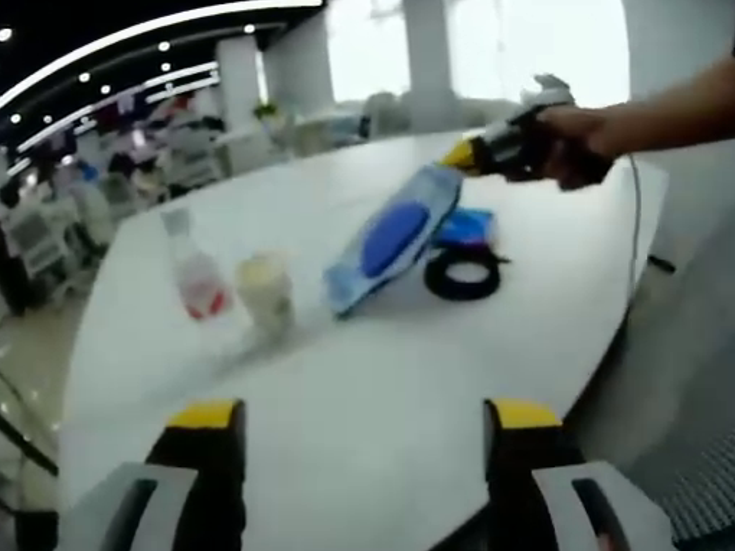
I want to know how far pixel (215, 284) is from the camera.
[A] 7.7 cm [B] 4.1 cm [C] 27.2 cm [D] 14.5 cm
C
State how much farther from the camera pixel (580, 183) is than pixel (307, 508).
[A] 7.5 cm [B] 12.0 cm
A
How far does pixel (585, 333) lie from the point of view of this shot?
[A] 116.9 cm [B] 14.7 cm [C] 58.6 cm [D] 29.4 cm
D
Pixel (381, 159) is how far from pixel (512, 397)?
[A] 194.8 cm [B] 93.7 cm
B
